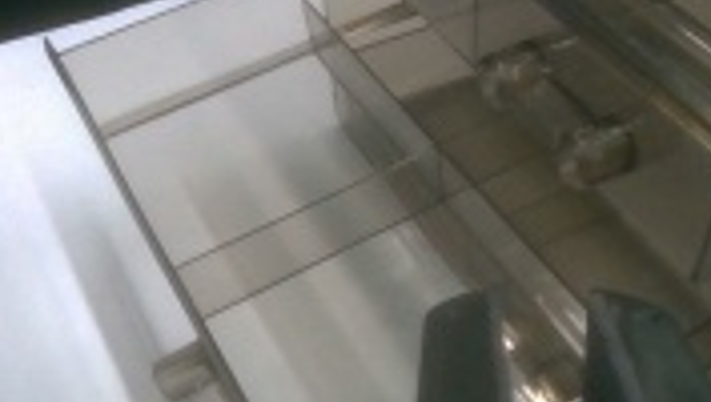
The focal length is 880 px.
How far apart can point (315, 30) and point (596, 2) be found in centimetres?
12.1

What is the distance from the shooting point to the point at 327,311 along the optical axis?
0.773ft

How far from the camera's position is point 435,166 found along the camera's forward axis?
216 millimetres

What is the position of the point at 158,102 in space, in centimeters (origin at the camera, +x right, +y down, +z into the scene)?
(-5.3, -2.6, 25.4)

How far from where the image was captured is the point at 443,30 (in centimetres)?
19.5

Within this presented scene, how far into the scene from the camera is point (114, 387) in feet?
0.739

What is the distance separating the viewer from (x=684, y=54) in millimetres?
137

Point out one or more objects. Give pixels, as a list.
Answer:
- half-open bottom drawer (218, 227)

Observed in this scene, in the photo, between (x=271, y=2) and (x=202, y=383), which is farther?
(x=271, y=2)

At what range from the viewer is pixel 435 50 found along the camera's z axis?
0.202m

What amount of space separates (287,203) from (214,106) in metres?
0.053

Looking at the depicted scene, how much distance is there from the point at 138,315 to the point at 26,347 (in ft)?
0.095

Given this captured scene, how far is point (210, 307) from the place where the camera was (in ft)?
0.650

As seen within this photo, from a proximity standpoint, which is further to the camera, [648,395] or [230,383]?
[230,383]

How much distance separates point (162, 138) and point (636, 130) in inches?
7.20

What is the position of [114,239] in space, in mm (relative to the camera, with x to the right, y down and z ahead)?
(-69, 12, 264)

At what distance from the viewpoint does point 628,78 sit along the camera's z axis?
140mm

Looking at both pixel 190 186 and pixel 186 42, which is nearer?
pixel 186 42
